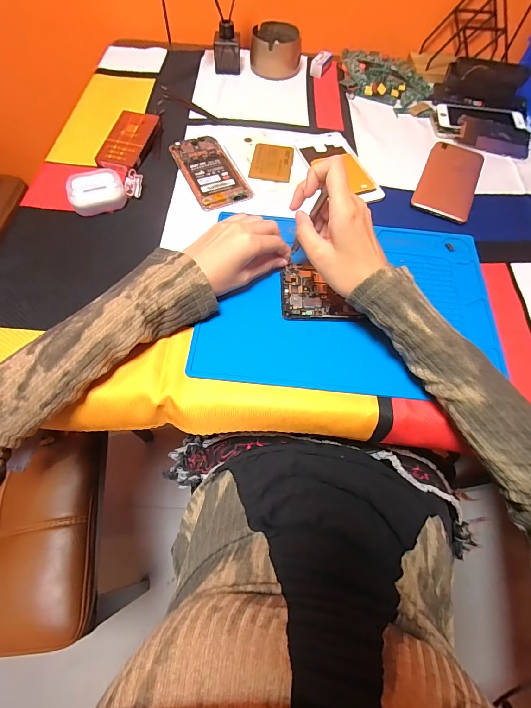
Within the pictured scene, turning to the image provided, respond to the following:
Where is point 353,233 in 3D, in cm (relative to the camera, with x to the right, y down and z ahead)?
(7.5, -10.3, 29.0)

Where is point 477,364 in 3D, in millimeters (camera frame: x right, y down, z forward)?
(178, 9, 287)

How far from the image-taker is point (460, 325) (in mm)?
371

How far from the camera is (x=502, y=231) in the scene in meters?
0.440

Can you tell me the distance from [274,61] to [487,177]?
39.3 centimetres

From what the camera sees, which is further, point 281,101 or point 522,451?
point 281,101

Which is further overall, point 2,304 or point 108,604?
point 108,604

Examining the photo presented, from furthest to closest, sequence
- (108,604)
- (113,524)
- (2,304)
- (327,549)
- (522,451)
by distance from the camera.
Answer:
(113,524) → (108,604) → (2,304) → (327,549) → (522,451)

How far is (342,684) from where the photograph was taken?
19.0 centimetres

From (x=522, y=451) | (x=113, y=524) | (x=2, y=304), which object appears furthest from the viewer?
(x=113, y=524)

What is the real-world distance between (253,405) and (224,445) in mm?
125

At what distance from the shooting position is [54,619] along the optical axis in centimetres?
49.3

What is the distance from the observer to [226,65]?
0.590 metres

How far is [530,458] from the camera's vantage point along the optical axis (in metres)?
0.271

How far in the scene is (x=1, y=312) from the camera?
360mm

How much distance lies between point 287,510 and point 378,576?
94 millimetres

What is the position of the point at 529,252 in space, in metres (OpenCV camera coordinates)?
(0.330, -0.127, 0.425)

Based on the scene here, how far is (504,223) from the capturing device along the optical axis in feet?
1.463

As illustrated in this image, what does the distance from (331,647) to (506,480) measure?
0.195m

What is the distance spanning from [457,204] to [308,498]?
41.7cm

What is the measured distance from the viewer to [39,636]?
0.479 metres

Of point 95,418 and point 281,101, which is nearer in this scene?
point 95,418

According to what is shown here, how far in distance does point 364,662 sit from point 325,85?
2.461 feet
